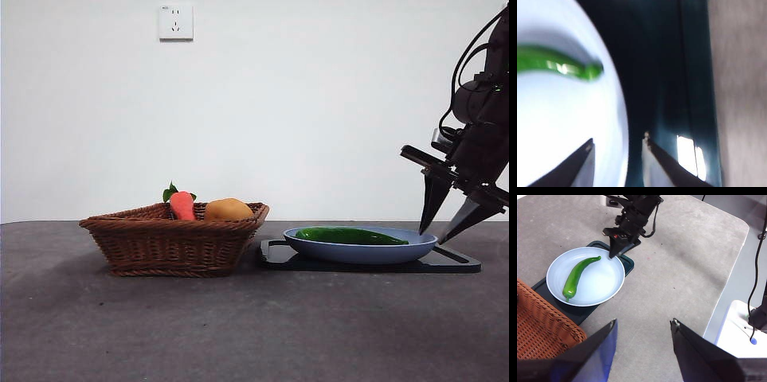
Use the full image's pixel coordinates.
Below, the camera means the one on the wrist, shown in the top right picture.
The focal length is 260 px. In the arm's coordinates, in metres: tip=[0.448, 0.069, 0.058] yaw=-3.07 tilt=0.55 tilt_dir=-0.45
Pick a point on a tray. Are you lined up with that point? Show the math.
Tray: at (685, 72)
Spot straight below the gripper: (633, 149)
Error right in the image ≈ 0.019 m
Error up in the image ≈ 0.040 m
Image right, in the arm's axes = (cos(yaw), sin(yaw)) = (cos(-3.07), sin(-3.07)) = (-0.997, -0.072)
Image up, in the arm's axes = (-sin(yaw), cos(yaw)) = (0.072, -0.997)
Move = error right × image right + error up × image up = 0.019 × (-0.997, -0.072) + 0.040 × (0.072, -0.997) = (-0.016, -0.041) m
Target = tip + move = (0.448, 0.069) + (-0.016, -0.041) = (0.432, 0.028) m
Length of the move = √((-0.016)² + (-0.041)²) = 0.044 m
Lined up (within 0.02 m)? 0.044 ≥ 0.02, so no
